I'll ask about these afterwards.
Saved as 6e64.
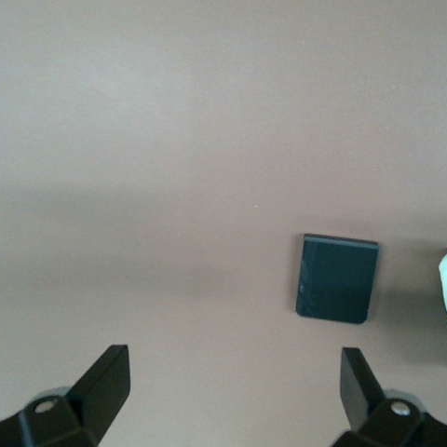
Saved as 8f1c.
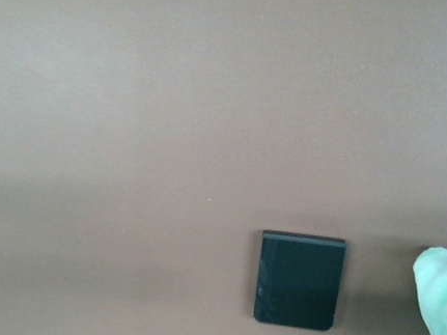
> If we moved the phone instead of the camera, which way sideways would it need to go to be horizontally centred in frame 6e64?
left
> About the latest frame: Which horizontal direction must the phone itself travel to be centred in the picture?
left
